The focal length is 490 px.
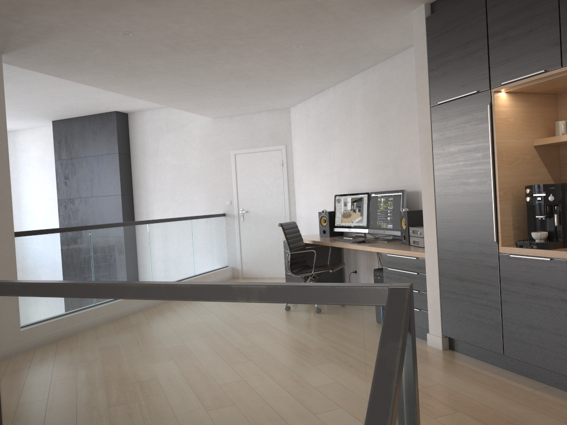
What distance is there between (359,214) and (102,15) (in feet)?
11.2

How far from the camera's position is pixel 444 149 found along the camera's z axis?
145 inches

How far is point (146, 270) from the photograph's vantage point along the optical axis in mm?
6295

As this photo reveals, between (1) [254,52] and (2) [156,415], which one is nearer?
(2) [156,415]

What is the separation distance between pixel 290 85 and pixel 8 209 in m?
3.52

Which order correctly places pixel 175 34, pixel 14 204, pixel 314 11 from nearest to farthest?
pixel 314 11
pixel 175 34
pixel 14 204

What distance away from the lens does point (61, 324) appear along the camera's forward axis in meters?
1.68

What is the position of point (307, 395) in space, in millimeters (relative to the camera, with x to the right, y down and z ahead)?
(66, 503, 1349)

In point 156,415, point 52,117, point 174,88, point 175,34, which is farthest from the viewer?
point 52,117

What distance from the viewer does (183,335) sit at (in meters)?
1.49

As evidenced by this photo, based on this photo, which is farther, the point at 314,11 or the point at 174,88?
the point at 174,88

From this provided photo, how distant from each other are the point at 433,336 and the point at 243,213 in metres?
4.67

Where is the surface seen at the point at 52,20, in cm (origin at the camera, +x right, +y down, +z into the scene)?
(-174, -145, 370)

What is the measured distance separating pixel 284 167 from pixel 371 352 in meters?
6.60

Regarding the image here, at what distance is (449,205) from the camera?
12.1 ft

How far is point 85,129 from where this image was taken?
888cm

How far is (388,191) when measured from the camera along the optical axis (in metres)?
5.19

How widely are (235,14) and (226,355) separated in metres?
3.06

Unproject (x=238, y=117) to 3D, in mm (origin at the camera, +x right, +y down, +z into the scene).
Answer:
(-732, -1568, 8058)

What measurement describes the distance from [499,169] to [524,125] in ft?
1.24

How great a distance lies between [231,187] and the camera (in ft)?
26.8

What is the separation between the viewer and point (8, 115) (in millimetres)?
8457

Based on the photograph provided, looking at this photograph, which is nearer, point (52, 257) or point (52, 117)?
point (52, 257)
